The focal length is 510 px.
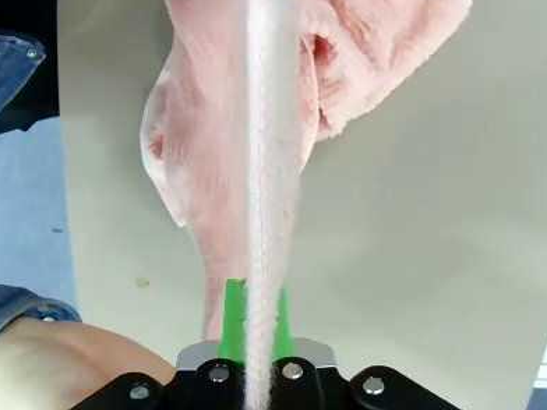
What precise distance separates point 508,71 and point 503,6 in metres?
0.065

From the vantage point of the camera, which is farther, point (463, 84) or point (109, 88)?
point (109, 88)

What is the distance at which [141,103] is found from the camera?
53.9cm

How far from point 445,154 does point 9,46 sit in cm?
45.3

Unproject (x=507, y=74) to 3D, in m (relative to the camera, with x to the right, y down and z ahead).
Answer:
(0.230, -0.125, 0.450)

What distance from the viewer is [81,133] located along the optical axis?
568 millimetres

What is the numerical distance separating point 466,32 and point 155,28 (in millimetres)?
321

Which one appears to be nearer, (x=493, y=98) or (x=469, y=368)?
(x=493, y=98)

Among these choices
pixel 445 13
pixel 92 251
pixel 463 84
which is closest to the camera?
pixel 445 13

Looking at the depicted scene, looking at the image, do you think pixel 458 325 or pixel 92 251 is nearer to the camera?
pixel 458 325

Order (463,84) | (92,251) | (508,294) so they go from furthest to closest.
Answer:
1. (92,251)
2. (508,294)
3. (463,84)

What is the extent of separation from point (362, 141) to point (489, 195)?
144mm

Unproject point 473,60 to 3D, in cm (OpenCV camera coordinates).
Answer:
(19.6, -13.8, 45.3)

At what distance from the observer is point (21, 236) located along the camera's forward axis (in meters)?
1.756

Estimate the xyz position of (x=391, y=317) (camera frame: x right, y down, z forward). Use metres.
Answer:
(0.133, 0.127, 0.554)

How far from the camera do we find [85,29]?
527 millimetres

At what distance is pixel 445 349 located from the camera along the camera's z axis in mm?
553

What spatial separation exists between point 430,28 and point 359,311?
12.32 inches

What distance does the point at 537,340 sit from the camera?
525 millimetres

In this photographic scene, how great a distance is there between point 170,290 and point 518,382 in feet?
1.454

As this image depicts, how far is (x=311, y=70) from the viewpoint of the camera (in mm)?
425

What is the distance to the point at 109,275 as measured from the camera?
62.0cm

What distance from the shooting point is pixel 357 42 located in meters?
0.429
